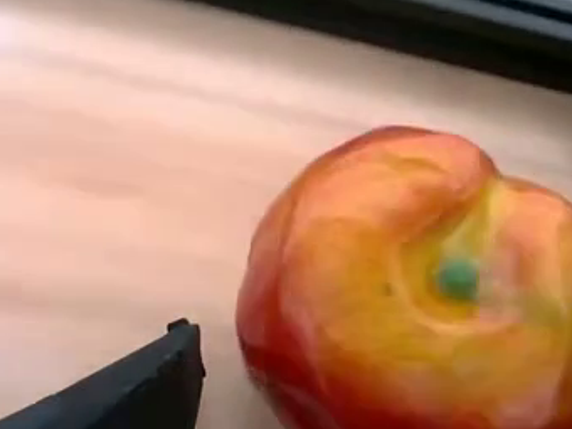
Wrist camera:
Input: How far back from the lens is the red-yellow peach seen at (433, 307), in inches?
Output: ~2.7 in
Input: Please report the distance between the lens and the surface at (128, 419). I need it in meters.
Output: ~0.076 m
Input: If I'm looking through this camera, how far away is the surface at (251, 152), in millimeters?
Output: ~145 mm
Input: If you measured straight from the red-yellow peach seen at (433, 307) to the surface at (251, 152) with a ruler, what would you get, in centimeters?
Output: ~8.5 cm
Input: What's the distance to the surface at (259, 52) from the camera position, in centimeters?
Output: ~16.5 cm
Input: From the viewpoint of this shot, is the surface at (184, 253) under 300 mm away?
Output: Yes
